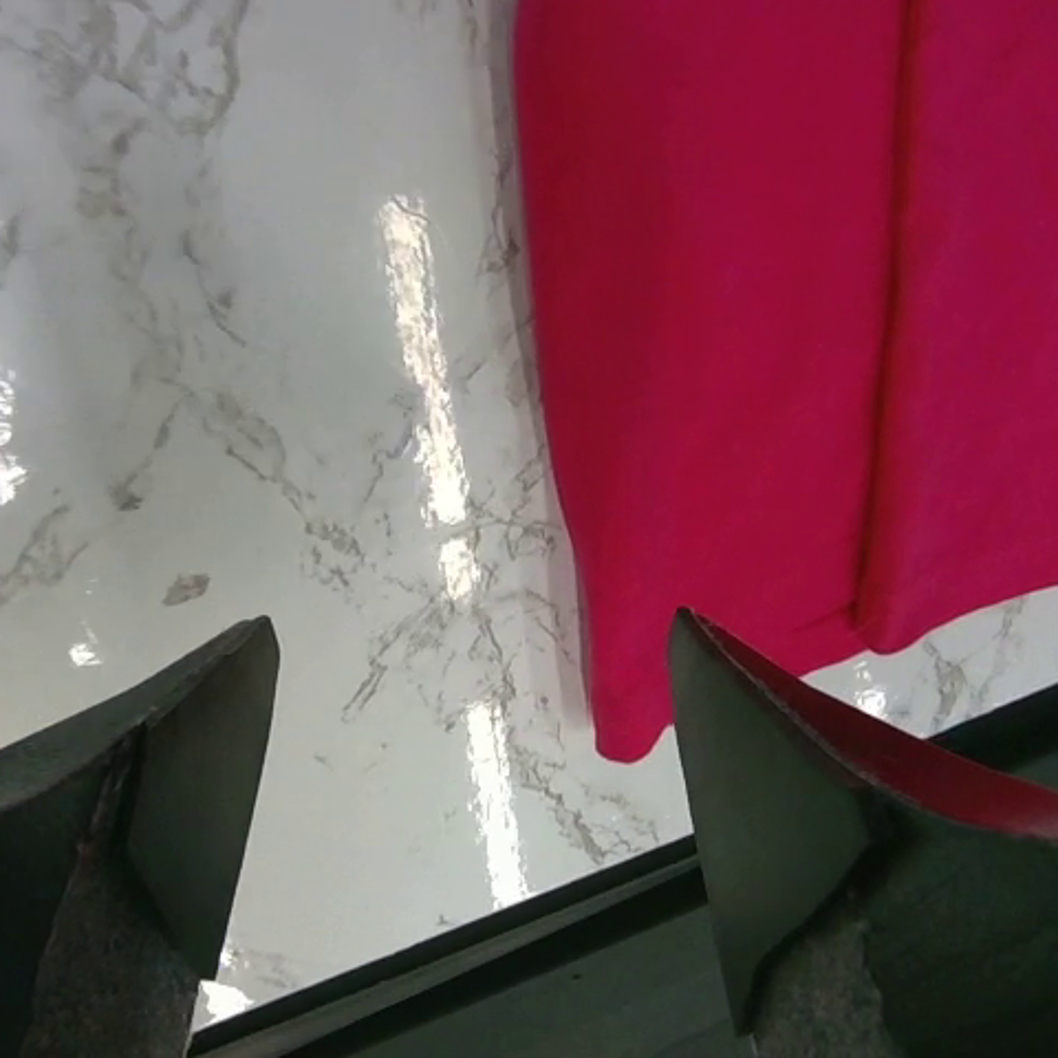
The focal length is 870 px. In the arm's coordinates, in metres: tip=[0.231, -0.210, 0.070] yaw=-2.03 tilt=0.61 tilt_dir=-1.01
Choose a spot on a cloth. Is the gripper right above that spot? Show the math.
Cloth: pixel (849, 265)
Spot straight below the gripper: (376, 519)
Gap right in the picture ≈ 0.124 m
Gap up in the picture ≈ 0.056 m
Picture right, in the arm's axes = (cos(yaw), sin(yaw)) = (cos(-2.03), sin(-2.03)) = (-0.443, -0.896)
Picture up, in the arm's axes = (-sin(yaw), cos(yaw)) = (0.896, -0.443)
Move = gap right × picture right + gap up × picture up = 0.124 × (-0.443, -0.896) + 0.056 × (0.896, -0.443) = (-0.005, -0.136) m
Target = tip + move = (0.231, -0.210) + (-0.005, -0.136) = (0.226, -0.346) m
Distance to move = √((-0.005)² + (-0.136)²) = 0.136 m
Lined up (within 0.02 m)? 0.136 ≥ 0.02, so no
